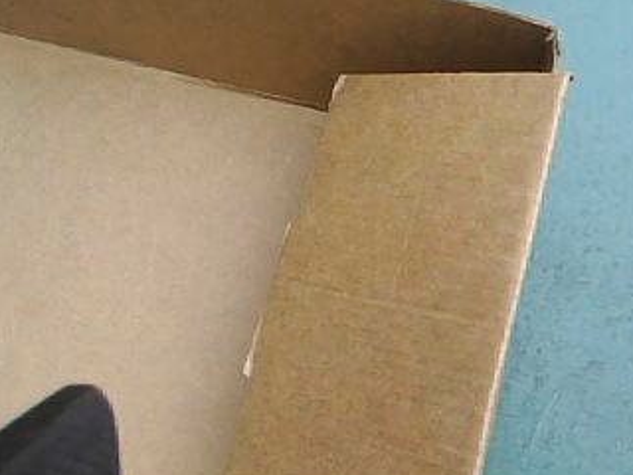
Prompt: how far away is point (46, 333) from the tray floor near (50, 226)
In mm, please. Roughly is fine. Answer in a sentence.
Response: I get 46 mm.

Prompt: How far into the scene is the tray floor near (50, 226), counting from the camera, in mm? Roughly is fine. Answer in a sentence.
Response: It's roughly 432 mm from the lens.

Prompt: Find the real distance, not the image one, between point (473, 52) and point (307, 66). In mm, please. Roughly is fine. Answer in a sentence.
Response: My estimate is 78 mm.

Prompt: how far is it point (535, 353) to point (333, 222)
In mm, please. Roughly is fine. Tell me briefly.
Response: Best guess: 110 mm.

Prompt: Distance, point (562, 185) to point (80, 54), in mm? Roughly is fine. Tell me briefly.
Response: approx 224 mm

